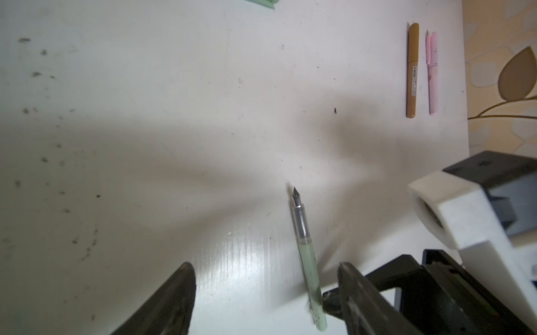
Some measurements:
**Viewing the camera frame correctly, on which side of the gripper is the brown cap at x=414, y=43, right or left?**
right

**Shove the brown cap at x=414, y=43 away from the green pen at x=305, y=249: does it go right or left in this picture?**
right

**Pushing the pink cap at x=432, y=47 in a straight line until it touches the green pen at x=305, y=249: which way does the pink cap at x=432, y=47 travel in the camera's view, right or left?**
left

**If a spotlight crossed the photo starting at the right edge, would it light the pink cap at x=432, y=47 after or before lighting the centre?**
before

